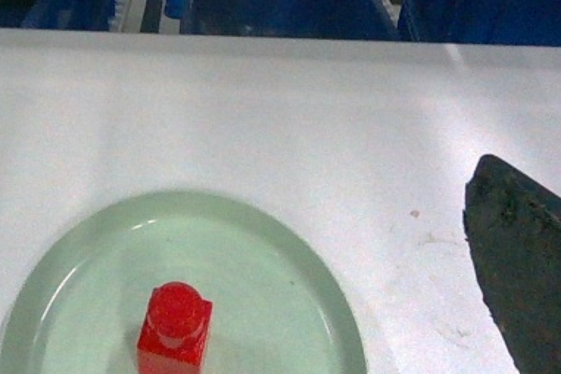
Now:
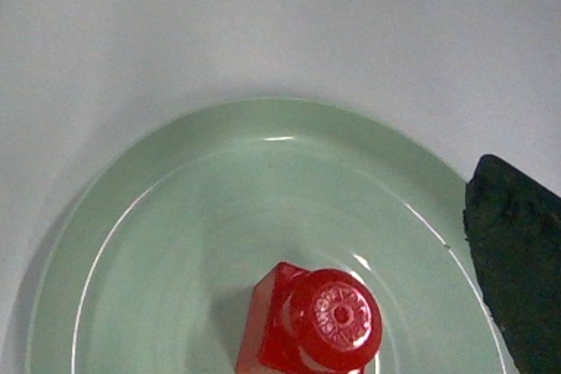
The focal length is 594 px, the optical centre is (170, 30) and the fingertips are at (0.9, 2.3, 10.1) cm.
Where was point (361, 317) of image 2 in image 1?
[192, 308]
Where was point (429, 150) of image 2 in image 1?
[273, 216]
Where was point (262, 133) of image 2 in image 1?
[164, 217]
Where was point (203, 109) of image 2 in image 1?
[123, 202]
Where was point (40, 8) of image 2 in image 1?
[20, 147]
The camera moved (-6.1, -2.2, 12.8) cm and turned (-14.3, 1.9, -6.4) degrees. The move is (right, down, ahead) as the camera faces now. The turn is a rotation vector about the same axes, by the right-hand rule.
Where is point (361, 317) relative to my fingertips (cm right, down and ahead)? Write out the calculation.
In image 1: (192, 308)
Lens distortion: small
Without the rotation = (192, 308) rotated by (14.3, -1.9, 6.4) degrees = (150, 143)
Shift in x = 150 - 361 = -211 px
Pixels from centre = 150 - 170 = -20 px
Depth = (focal length × move right - pixels from centre × move ahead) / shift = (594 × (-6.1) - (-20) × 12.8) / (-211) = (-3623.4 - (-256)) / (-211) = -3367.4 / (-211) = 16.0 cm
Right of the camera = (x - centre x) × depth / focal length = (361 - 170) × 16.0 / 594 = 5.1 cm
Down from the camera = (y - centre y) × depth / focal length = (317 - 30) × 16.0 / 594 = 7.7 cm
Offset = (right, down, depth) - fingertips = (5.1, 7.7, 16.0) - (0.9, 2.3, 10.1) = (4.2, 5.4, 5.9) cm
Would closing now pinch that exact spot? no
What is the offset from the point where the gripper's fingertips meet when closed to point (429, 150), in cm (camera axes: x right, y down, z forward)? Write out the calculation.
In image 1: (273, 216)
Lens distortion: small
Without the rotation = (273, 216) rotated by (14.3, -1.9, 6.4) degrees = (236, 70)
Shift in x = 236 - 429 = -193 px
Pixels from centre = 236 - 170 = 66 px
Depth = (focal length × move right - pixels from centre × move ahead) / shift = (594 × (-6.1) - 66 × 12.8) / (-193) = (-3623.4 - 844.8) / (-193) = -4468.2 / (-193) = 23.2 cm
Right of the camera = (x - centre x) × depth / focal length = (429 - 170) × 23.2 / 594 = 10.1 cm
Down from the camera = (y - centre y) × depth / focal length = (150 - 30) × 23.2 / 594 = 4.7 cm
Offset = (right, down, depth) - fingertips = (10.1, 4.7, 23.2) - (0.9, 2.3, 10.1) = (9.2, 2.4, 13.1) cm
Would closing now pinch that exact spot? no
